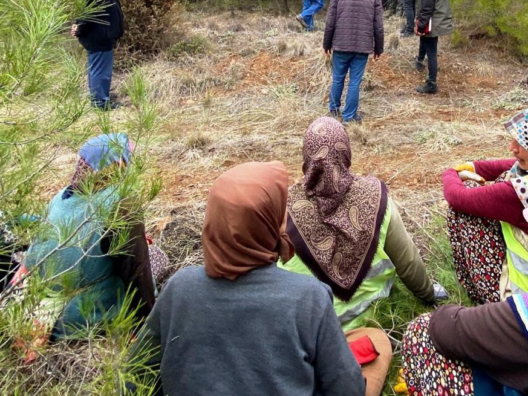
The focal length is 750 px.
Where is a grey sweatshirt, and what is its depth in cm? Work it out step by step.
Position in the image: (250, 360)
Endpoints: (144, 329), (363, 394)
Size in the image = √((363 - 144)² + (394 - 329)²) = 228 px
Actual size ≈ 53.6 cm
Distance = focal length × actual size / size in the image = 750 × 53.6 / 228 = 176.3 cm
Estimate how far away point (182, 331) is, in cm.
174.6
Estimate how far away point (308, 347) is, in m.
1.76
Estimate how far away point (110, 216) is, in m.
1.81
